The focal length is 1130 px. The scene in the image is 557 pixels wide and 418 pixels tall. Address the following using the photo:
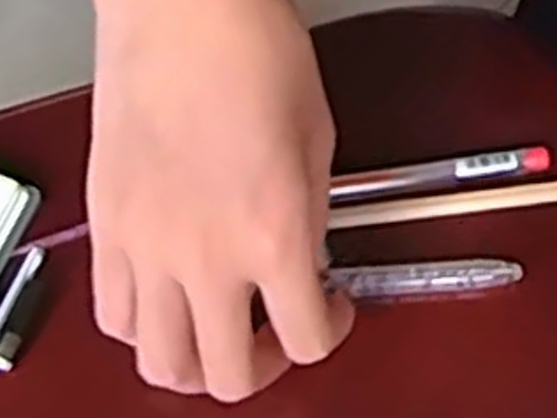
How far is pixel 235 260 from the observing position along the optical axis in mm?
317

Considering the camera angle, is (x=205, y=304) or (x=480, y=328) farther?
(x=480, y=328)

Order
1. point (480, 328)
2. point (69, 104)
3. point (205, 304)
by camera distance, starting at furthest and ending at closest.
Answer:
1. point (69, 104)
2. point (480, 328)
3. point (205, 304)

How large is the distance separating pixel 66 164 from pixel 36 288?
50 mm

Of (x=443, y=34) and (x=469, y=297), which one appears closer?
(x=469, y=297)

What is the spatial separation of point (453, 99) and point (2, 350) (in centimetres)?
18.6

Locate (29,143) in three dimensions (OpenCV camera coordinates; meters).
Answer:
(-0.091, -0.024, 0.427)

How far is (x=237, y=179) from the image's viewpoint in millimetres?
314

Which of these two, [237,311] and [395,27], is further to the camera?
[395,27]

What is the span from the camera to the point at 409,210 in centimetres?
40.4

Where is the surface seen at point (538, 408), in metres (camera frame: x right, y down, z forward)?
(0.088, 0.068, 0.378)

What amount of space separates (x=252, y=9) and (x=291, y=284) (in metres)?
0.08

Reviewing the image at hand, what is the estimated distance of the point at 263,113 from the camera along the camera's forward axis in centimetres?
31.4

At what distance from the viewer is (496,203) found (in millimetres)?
404

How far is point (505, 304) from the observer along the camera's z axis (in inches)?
15.47

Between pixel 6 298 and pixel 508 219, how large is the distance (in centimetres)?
17.8

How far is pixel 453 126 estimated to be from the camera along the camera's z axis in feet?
1.38

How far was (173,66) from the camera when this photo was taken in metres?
0.31

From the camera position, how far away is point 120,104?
1.047ft

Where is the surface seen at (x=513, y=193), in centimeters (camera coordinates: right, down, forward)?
(8.5, -0.6, 40.6)

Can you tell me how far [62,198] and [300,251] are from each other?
12.7cm

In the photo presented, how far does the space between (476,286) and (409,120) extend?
0.234ft

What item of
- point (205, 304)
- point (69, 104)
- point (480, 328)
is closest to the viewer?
point (205, 304)
